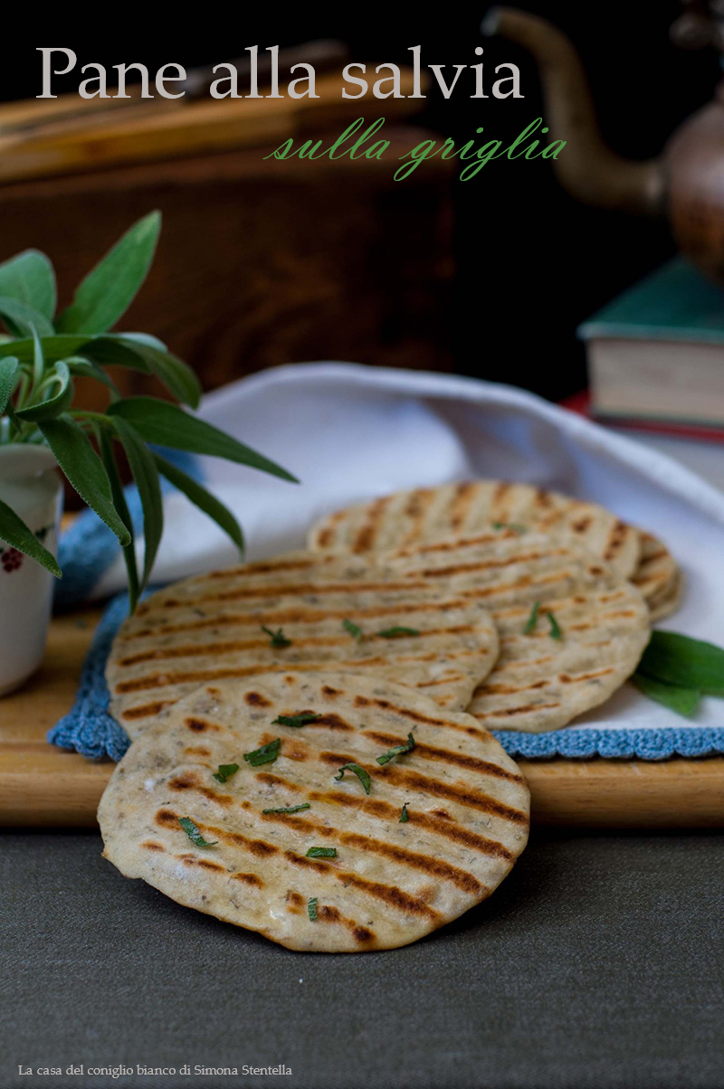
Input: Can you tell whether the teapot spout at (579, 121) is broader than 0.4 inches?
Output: Yes
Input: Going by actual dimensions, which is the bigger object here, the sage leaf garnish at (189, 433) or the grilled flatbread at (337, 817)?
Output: The grilled flatbread
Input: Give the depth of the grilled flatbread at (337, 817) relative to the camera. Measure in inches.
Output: 20.3 inches
